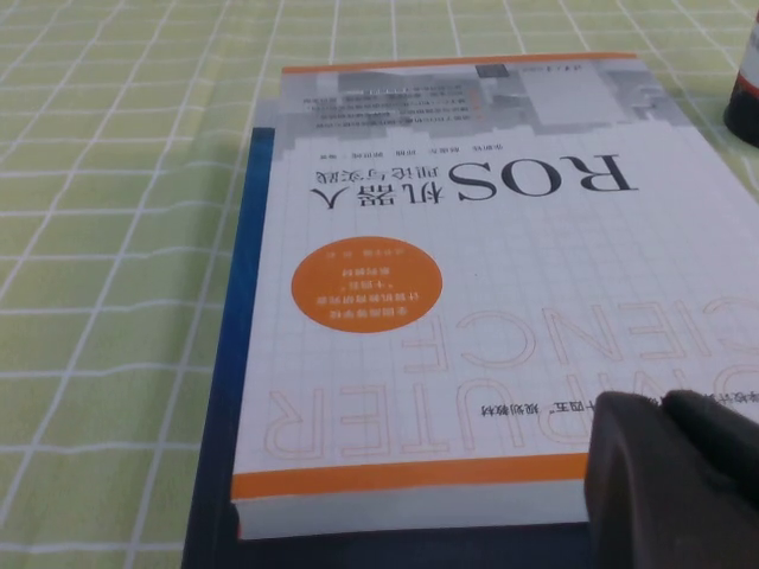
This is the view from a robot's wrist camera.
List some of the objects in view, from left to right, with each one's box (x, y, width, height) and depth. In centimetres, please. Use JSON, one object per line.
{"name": "dark blue book", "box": [183, 126, 408, 443], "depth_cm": 18.7}
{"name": "white book", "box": [231, 53, 528, 486], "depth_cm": 25.2}
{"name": "dark bottle", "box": [723, 14, 36, 132], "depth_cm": 42.9}

